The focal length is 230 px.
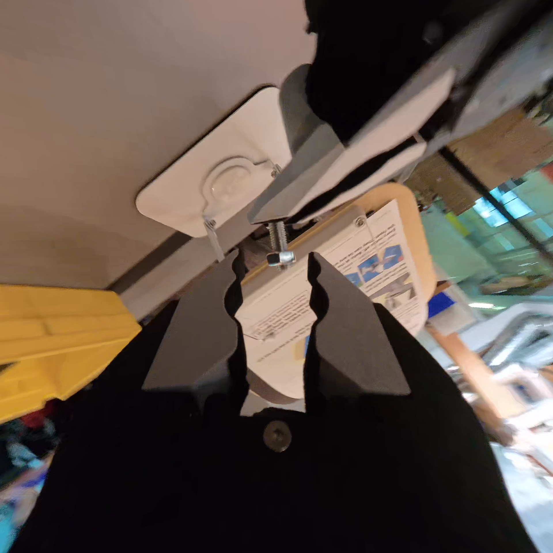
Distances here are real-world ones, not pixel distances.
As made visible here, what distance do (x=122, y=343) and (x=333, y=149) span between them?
1.547 feet

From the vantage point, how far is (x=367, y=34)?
0.256ft

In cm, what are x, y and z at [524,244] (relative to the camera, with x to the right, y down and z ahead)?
(420.0, -54.5, 393.6)

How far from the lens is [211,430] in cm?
5.0

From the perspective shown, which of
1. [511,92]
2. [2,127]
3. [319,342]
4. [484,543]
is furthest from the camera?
[2,127]

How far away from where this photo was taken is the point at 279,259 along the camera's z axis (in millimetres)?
136

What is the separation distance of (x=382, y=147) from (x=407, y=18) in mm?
40

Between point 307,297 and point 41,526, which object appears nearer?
point 41,526

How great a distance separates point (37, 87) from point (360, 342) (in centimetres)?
25.7

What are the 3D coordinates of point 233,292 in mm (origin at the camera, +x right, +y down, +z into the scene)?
(-19, 7, 101)

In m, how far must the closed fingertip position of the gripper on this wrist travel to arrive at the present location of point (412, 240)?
0.233

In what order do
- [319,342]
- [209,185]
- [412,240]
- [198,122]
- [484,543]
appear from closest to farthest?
1. [484,543]
2. [319,342]
3. [198,122]
4. [412,240]
5. [209,185]

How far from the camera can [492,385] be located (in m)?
2.177

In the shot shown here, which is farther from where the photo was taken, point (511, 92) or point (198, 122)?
point (198, 122)

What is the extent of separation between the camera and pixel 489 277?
4.167 m

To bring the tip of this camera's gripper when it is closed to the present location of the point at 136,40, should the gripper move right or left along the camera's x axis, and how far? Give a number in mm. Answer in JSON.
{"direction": "left", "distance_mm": 101}

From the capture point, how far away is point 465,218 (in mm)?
4354

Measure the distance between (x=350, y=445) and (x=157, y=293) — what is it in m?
0.568

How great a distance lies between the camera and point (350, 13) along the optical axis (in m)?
0.079

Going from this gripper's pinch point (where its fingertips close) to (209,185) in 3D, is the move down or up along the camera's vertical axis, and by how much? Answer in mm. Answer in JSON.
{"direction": "up", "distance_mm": 112}

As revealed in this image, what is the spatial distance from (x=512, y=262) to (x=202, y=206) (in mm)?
5570

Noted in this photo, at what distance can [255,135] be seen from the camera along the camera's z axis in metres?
0.298

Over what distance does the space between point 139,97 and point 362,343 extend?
256 millimetres

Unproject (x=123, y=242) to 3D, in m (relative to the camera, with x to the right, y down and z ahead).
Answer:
(-0.219, -0.049, 0.333)

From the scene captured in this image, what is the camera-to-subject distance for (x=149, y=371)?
0.218 feet

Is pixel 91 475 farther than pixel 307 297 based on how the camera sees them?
No

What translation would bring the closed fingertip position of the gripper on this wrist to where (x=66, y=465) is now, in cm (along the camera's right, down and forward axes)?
(-4.4, 5.4, -10.5)
